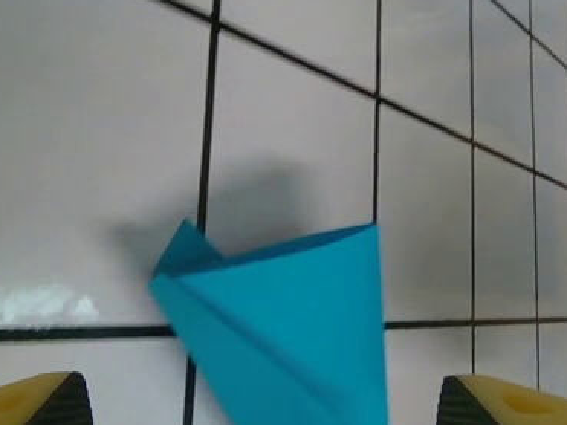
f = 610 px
(1) How far forward must the end effector still travel before its fingertips come level with the plane seen at (297, 376)?
Solution: around 0.069 m
(2) How far do the fingertips need to slide left or right to match up with the plane seen at (297, 376)?
Solution: 0.011 m right
